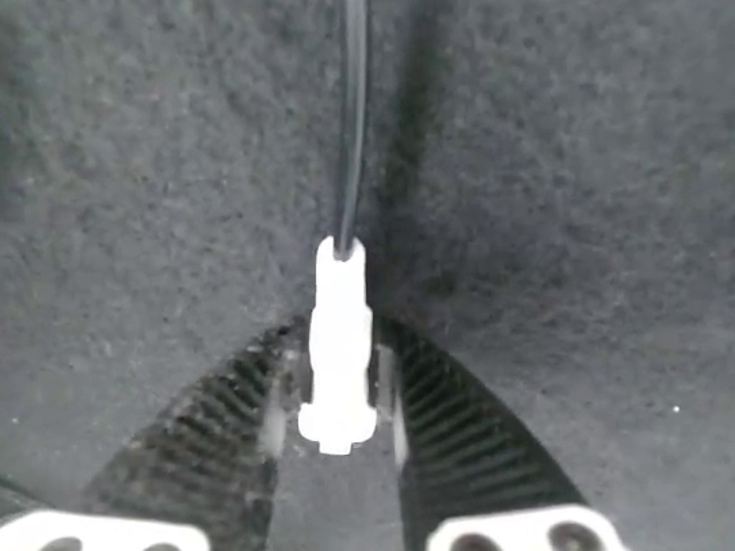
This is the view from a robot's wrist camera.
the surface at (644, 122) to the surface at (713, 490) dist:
11 centimetres
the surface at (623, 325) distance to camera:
12 centimetres
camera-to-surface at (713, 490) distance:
15 centimetres
